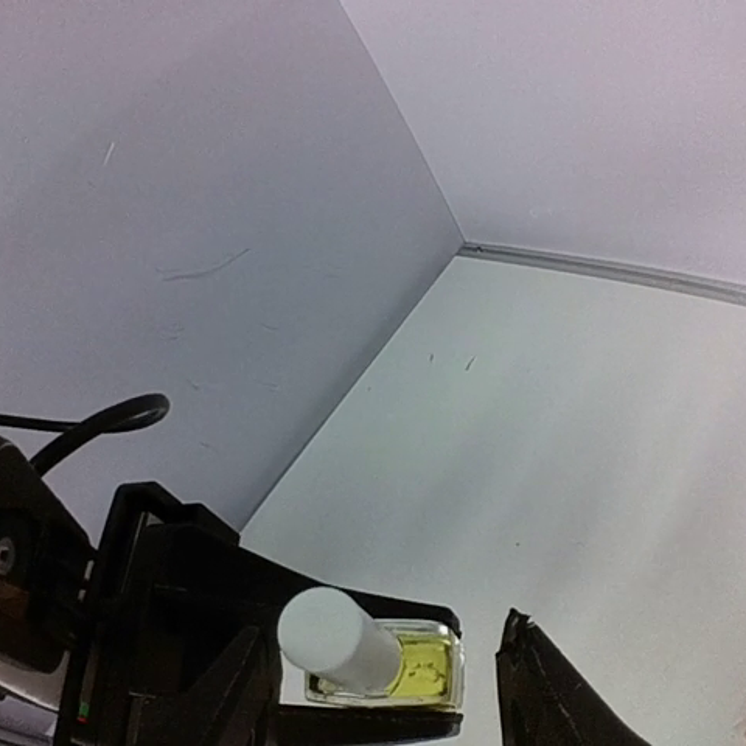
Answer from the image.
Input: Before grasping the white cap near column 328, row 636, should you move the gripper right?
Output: no
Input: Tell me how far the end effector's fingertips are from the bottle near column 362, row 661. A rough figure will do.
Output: roughly 1 cm
